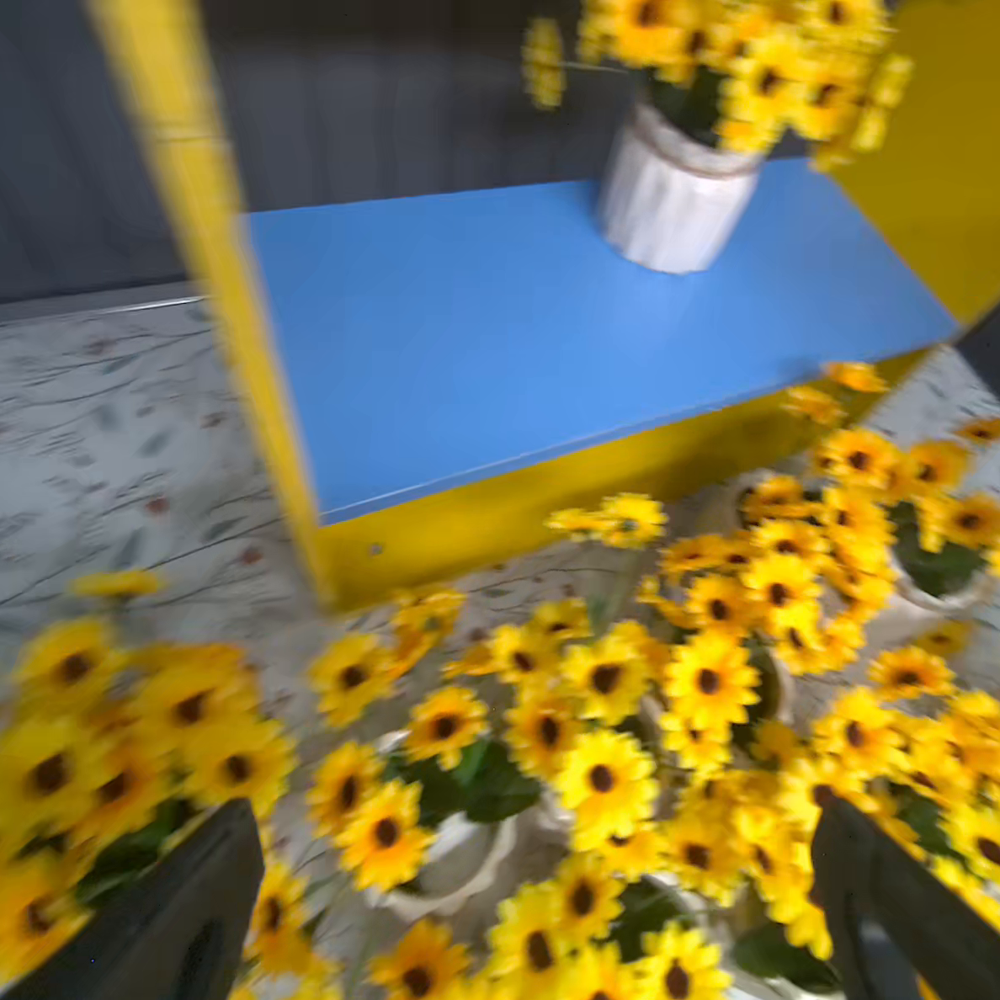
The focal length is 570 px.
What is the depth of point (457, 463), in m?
0.290
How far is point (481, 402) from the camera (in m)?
0.312
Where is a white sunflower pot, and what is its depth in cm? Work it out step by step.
Location: (677, 191)
Opposite edges: (609, 167), (734, 226)
Span in the image = sqrt((734 - 609)^2 + (226 - 167)^2) = 138 px
Actual span: about 8.9 cm
Distance from the camera = focal length * actual span / span in the image = 570 * 8.9 / 138 = 36.8 cm
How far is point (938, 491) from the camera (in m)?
0.351
